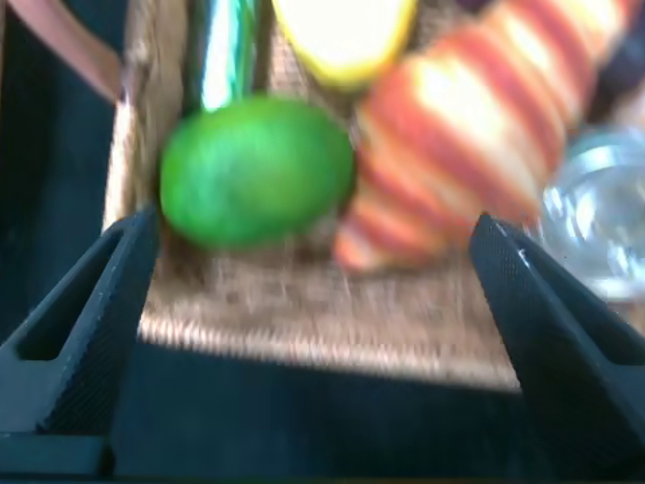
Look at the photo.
Please tell me the depth of the green fruit near (x=260, y=155) as seen from the camera. (Unit: cm) Format: JSON
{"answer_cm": 15.8}
Before I do anything, I need to know how wide the green fruit near (x=260, y=155) is. (Unit: cm) Format: JSON
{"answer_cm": 5.3}
longest dimension the green fruit near (x=260, y=155)
(Unit: cm) Format: JSON
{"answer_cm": 7.9}
